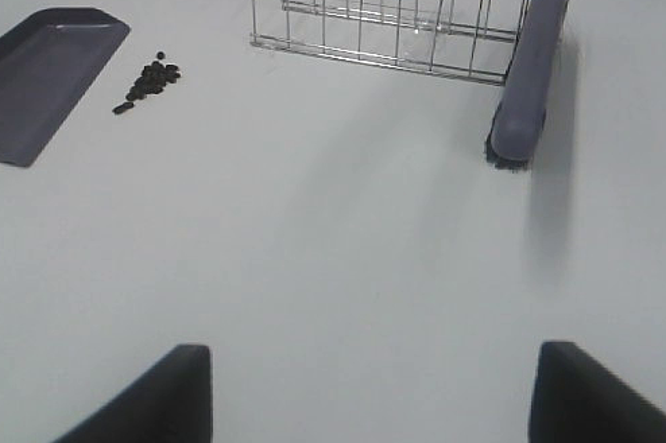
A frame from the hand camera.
Would you say the brush is less than 0.66 meters from the gripper's fingertips? Reply YES or NO.

YES

